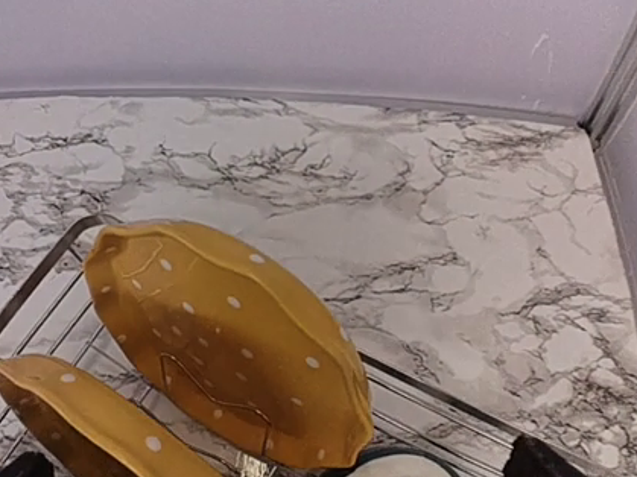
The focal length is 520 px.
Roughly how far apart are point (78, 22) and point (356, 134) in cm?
32.0

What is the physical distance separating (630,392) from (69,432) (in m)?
0.442

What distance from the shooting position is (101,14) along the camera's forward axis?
477mm

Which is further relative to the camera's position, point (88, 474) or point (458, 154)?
point (458, 154)

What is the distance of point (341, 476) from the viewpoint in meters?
0.289

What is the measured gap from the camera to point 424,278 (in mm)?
441

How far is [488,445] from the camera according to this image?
36.8 centimetres

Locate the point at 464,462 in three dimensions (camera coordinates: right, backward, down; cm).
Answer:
(11.2, -36.1, 16.8)

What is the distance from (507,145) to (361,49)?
182 mm

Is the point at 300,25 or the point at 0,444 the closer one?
the point at 0,444

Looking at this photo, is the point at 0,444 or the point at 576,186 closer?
the point at 0,444

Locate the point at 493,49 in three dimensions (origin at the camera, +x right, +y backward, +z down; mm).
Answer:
(185, -501, -194)

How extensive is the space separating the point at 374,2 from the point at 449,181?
0.612ft

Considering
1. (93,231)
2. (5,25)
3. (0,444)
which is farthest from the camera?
(5,25)

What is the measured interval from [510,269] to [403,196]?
11.9cm

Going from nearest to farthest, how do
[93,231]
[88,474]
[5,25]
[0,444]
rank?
[88,474] → [0,444] → [93,231] → [5,25]

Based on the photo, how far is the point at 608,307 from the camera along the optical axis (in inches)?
16.96

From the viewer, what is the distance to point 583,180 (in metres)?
0.504

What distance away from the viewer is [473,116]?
54.3 cm

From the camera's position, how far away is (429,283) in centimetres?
43.7

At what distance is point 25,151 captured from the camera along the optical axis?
1.632ft

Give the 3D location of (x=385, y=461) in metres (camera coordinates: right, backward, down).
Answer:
(0.041, -0.290, 0.131)

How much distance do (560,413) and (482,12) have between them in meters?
0.372
